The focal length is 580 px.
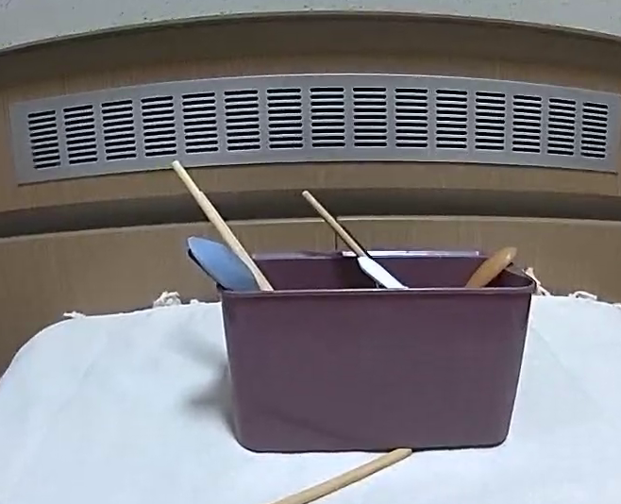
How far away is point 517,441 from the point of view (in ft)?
1.151

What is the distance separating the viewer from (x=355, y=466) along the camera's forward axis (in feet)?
1.082

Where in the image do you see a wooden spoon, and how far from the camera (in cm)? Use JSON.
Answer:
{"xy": [494, 266], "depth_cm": 36.4}

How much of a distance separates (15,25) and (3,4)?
0.025 meters

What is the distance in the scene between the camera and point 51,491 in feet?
0.982

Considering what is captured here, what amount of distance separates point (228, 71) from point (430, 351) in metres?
0.303

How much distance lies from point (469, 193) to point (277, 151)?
7.21 inches

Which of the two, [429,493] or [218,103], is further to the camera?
[218,103]

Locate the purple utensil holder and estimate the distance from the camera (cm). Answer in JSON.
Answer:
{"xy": [374, 363], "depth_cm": 32.8}

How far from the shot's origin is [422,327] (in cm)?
32.3

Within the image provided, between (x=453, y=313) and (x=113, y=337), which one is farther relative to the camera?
(x=113, y=337)

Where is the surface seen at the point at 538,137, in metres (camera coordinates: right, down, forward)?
(0.214, -0.113, 0.513)

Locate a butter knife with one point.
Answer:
(356, 245)

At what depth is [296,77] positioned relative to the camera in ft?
1.617

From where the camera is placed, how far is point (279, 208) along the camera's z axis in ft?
1.760

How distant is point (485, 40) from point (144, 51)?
0.985 ft

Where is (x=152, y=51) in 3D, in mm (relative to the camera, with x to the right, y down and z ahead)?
(-135, -181, 480)

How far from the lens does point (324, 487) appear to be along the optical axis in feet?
1.009

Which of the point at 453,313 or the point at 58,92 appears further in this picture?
the point at 58,92

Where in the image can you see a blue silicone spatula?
[228, 266]

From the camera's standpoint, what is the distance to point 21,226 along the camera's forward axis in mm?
528
